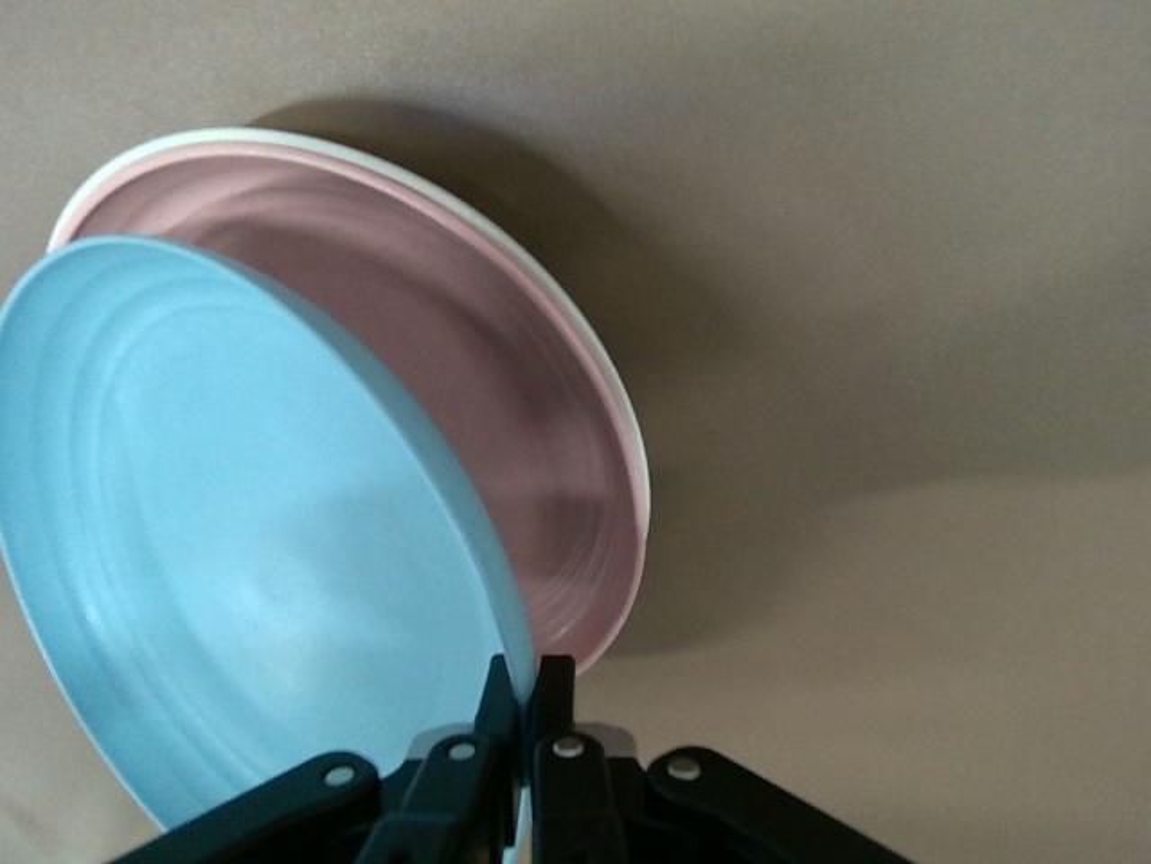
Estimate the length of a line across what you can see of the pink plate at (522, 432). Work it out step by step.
Real span ≈ 15.2 cm
Edge pixels: (154, 140), (644, 542)
Span in pixels = √((644 - 154)² + (542 - 140)²) = 634 px
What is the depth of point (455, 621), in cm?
16.6
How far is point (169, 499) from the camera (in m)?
0.185
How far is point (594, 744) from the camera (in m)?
0.118
